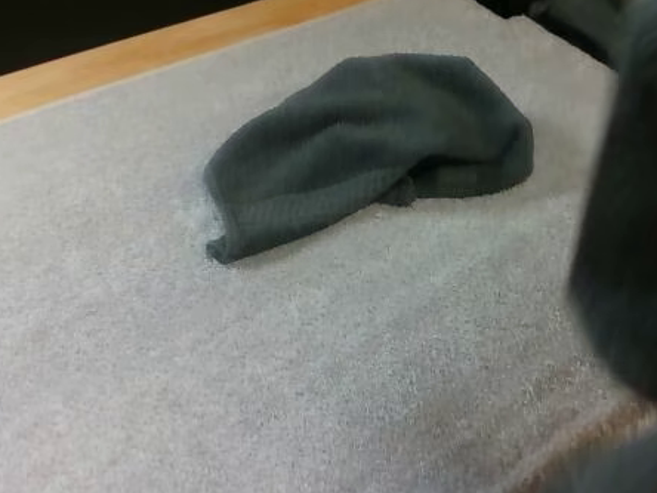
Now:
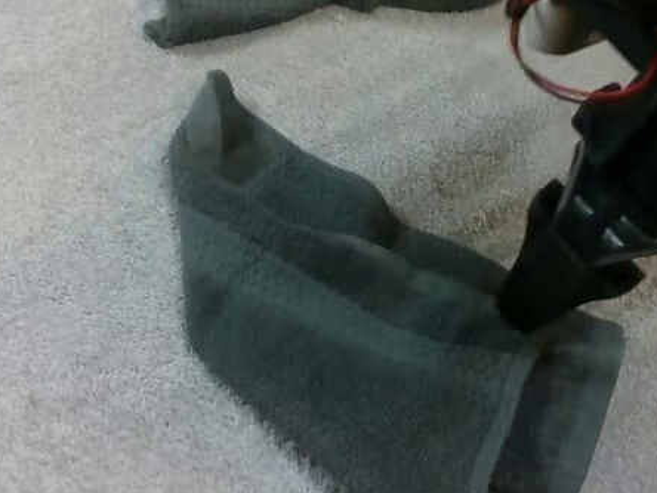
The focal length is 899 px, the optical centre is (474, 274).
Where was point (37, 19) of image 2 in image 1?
[110, 252]
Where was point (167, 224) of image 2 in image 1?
[237, 432]
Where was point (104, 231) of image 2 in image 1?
[179, 446]
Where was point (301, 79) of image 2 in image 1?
[349, 276]
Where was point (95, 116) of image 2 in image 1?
[166, 335]
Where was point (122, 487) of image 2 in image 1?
out of view
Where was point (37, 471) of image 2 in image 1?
out of view
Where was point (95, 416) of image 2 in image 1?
out of view
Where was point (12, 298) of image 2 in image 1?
out of view
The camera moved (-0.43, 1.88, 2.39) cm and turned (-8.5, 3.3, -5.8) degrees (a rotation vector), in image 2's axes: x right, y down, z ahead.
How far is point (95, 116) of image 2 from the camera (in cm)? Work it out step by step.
In image 1: (166, 335)
Lens distortion: small
With the camera's turn undone = (166, 335) rotated by (8.5, -3.3, 5.8) degrees = (108, 166)
Parallax in y = 166 - 116 = 50 px
Pixels from centre = 166 - 274 = -108 px
Depth = (focal length * move down - pixels from centre * move ahead) / parallax = (899 * 1.88 - (-108) * 2.39) / 50 = (1690.12 - (-258.12)) / 50 = 1948.24 / 50 = 39.0 cm
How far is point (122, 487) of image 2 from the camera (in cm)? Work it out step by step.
In image 1: out of view, so can't triangulate
Depth ~ 31.8 cm
